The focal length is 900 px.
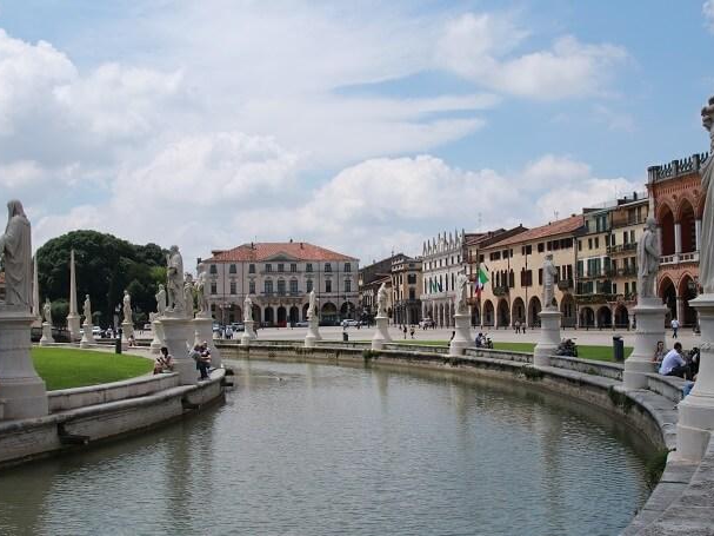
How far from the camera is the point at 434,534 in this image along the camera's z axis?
39.7 ft

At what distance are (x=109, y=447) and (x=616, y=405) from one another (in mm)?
11851

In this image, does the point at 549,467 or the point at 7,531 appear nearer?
the point at 7,531

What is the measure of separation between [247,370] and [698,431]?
35.9 meters

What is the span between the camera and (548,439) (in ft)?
64.6

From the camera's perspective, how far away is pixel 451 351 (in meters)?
40.3

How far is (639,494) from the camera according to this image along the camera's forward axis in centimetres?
1401

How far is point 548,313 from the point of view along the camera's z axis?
100 feet

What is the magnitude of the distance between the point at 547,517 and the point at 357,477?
419 cm

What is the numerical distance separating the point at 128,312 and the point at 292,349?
1164 centimetres

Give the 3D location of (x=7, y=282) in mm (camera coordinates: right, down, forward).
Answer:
(-6909, 280, 17894)

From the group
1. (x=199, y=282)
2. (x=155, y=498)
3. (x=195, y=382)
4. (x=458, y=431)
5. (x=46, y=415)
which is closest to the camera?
(x=155, y=498)

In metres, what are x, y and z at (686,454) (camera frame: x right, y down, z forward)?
(4.14, 2.34, 11.26)

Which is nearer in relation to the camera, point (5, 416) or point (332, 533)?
point (332, 533)

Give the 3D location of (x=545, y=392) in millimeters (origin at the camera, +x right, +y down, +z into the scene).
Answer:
(6080, 4028, 28982)

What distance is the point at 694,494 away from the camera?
819 centimetres

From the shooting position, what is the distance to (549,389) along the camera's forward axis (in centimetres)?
2898

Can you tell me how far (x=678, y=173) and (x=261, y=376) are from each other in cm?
4778

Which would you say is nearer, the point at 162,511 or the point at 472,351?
the point at 162,511

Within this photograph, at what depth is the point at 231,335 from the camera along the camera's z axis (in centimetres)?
7954

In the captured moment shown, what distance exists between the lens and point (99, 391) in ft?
66.4

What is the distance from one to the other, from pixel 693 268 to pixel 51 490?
65.5m

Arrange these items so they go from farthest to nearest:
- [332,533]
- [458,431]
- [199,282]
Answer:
1. [199,282]
2. [458,431]
3. [332,533]
